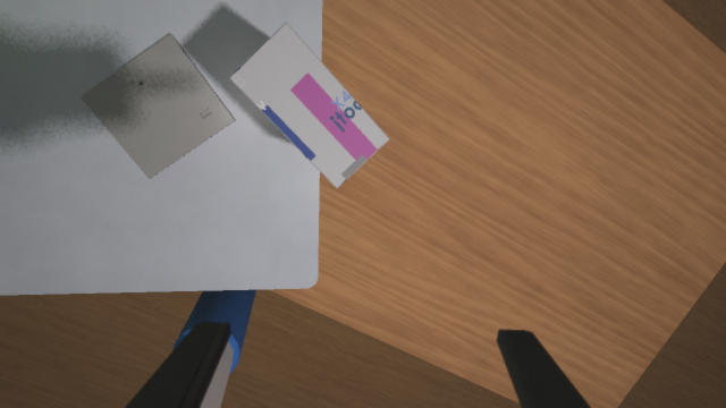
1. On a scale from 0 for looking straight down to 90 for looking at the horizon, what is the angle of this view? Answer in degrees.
Roughly 16 deg.
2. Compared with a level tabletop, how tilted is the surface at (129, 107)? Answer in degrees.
Roughly 0 deg.
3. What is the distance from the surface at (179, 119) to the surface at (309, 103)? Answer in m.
Roughly 0.26m.
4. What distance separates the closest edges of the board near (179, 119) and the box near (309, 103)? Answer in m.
Roughly 0.05m.
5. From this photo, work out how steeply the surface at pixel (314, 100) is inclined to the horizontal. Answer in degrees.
Roughly 0 deg.
